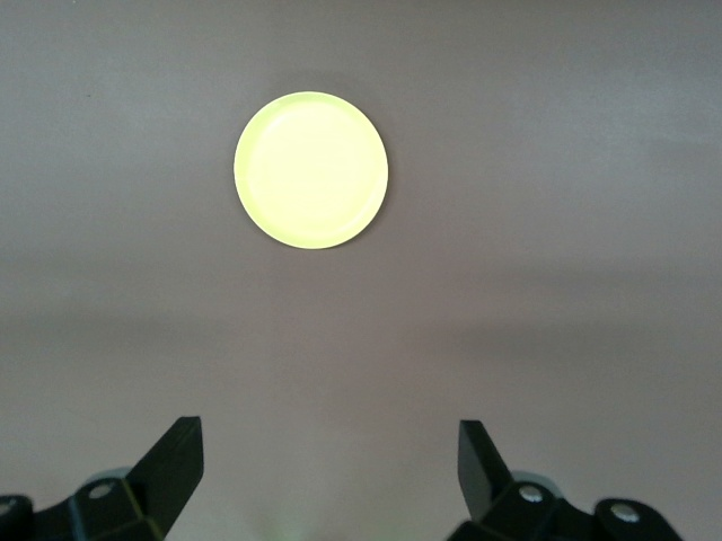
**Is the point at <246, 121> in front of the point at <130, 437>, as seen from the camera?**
Yes.

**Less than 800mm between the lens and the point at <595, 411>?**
Yes.

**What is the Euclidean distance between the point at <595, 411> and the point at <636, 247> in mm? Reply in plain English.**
It's about 236mm.

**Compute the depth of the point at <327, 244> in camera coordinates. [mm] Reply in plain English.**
Maybe 551mm.

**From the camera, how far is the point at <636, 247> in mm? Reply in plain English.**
Around 558mm.

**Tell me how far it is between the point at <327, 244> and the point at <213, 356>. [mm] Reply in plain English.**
Around 227mm, point to point.

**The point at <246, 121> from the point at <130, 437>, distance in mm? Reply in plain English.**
Around 479mm.

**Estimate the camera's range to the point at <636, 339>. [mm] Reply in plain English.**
Roughly 586mm from the viewpoint.

